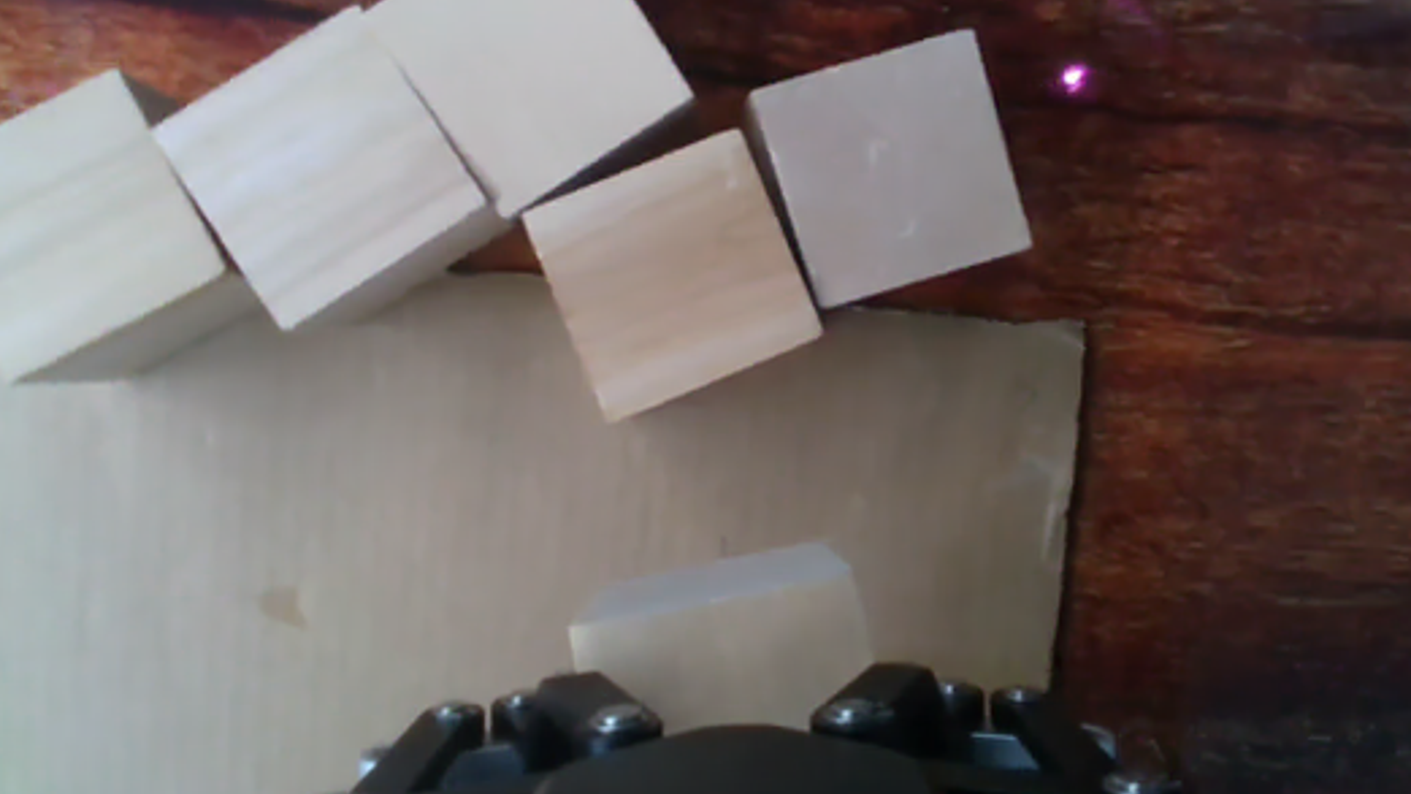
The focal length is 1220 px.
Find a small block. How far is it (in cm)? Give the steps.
Position in the image: (878, 136)
Endpoints: (856, 60), (923, 280)
Apparent span = sqrt((923 - 856)**2 + (280 - 60)**2) = 230 px
True span ~ 5.9 cm
Depth = focal length * true span / apparent span = 1220 * 5.9 / 230 = 31.3 cm
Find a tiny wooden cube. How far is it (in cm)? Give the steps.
Position in the image: (662, 250)
Endpoints: (567, 319), (779, 229)
Apparent span = sqrt((779 - 567)**2 + (319 - 229)**2) = 230 px
True span ~ 5.9 cm
Depth = focal length * true span / apparent span = 1220 * 5.9 / 230 = 31.3 cm
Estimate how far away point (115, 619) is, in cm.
37.2
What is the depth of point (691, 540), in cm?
38.1
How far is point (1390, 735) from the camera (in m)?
0.407
